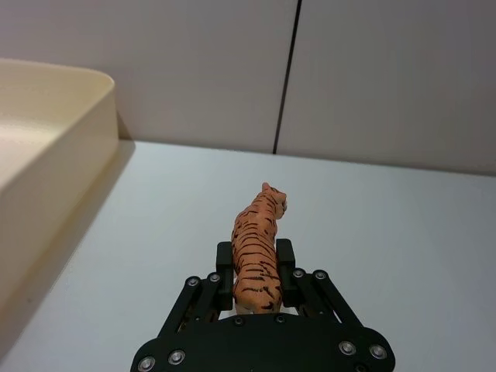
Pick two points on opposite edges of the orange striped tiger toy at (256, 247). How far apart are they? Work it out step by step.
True size ~ 2.3 cm
Edges: (232, 246), (275, 248)
Size in the image = sqrt((275 - 232)**2 + (248 - 246)**2) = 43 px
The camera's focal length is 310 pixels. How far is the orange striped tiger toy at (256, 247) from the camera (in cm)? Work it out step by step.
Distance from the camera = focal length * true size / size in the image = 310 * 2.3 / 43 = 16.6 cm
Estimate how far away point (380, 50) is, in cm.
30.9
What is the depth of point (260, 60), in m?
0.320
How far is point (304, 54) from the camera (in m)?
0.315
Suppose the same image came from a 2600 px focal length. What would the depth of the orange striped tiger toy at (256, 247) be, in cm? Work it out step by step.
Distance from the camera = focal length * true size / size in the image = 2600 * 2.3 / 43 = 139.1 cm
